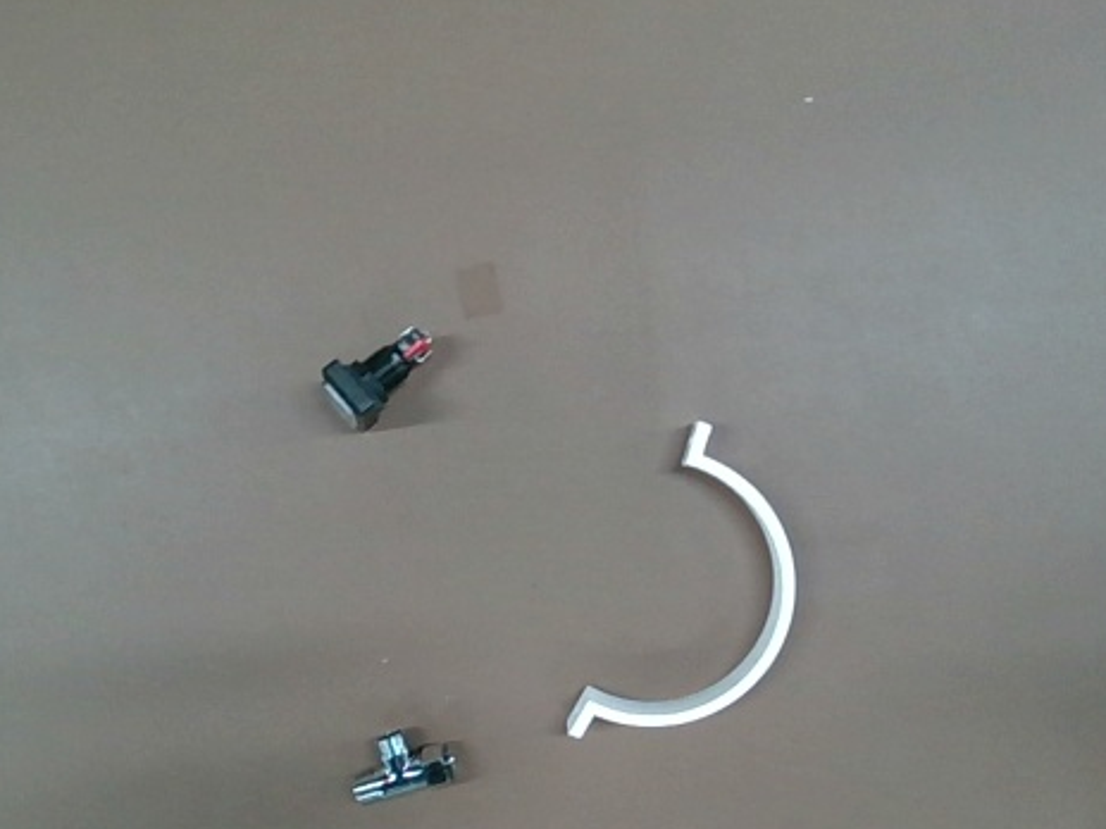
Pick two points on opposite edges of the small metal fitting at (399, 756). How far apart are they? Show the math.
True span ≈ 3.6 cm
Endpoints: (393, 731), (408, 791)
Apparent span = √((408 − 393)² + (791 − 731)²) = 62 px
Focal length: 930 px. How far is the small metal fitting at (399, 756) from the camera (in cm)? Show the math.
Distance = focal length × true span / apparent span = 930 × 3.6 / 62 = 54.0 cm
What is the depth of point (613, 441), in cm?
53.1
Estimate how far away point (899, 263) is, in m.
0.521
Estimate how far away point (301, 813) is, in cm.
55.1
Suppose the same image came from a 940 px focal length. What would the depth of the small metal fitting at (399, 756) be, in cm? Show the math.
Distance = focal length × true span / apparent span = 940 × 3.6 / 62 = 54.6 cm
